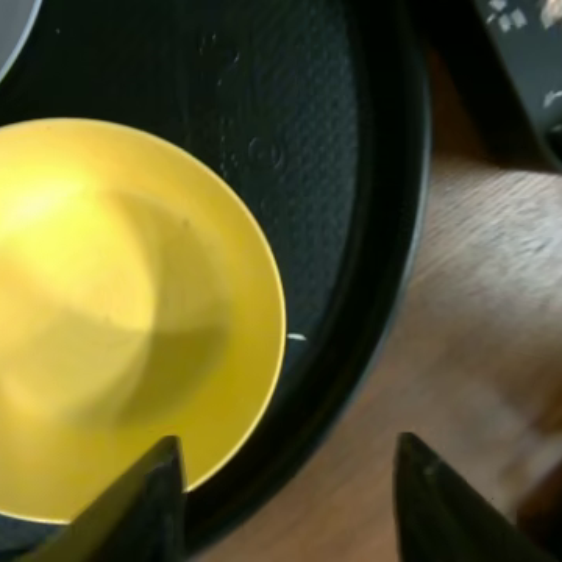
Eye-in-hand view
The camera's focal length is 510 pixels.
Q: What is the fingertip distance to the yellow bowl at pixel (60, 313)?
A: 12.6 centimetres
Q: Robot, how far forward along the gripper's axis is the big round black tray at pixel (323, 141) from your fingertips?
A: 13.7 centimetres
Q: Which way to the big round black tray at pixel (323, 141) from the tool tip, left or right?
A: right
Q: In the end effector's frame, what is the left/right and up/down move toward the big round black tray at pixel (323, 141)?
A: 1.3 centimetres right, 3.3 centimetres up
